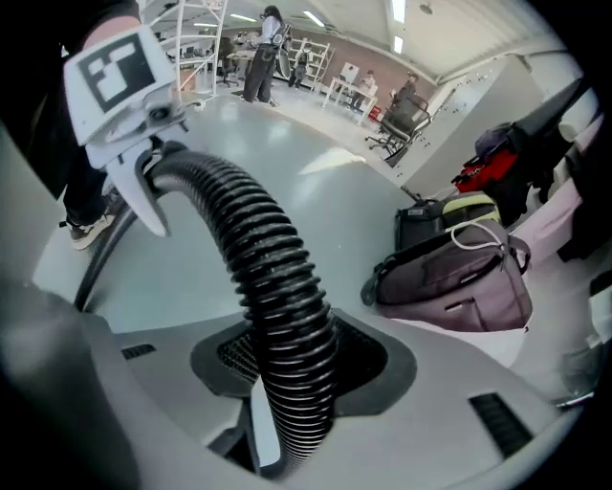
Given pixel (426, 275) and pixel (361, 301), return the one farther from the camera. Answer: pixel (361, 301)
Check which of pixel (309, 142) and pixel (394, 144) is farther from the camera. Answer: pixel (394, 144)
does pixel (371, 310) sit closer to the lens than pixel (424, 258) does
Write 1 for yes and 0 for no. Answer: 0
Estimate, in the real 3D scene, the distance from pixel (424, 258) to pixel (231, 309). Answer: 50.7 cm
